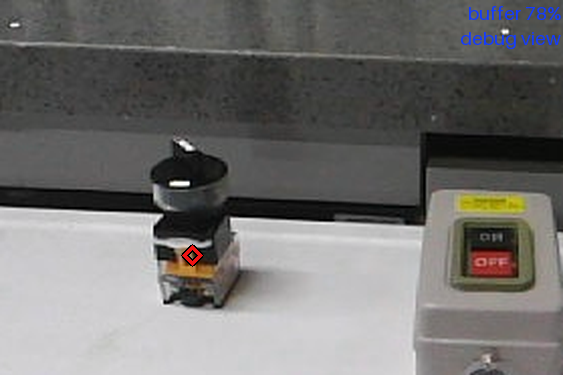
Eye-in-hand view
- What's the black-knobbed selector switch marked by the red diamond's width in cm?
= 3.4
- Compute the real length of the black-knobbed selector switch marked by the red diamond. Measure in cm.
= 7.8
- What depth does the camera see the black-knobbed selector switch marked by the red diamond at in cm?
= 45.1
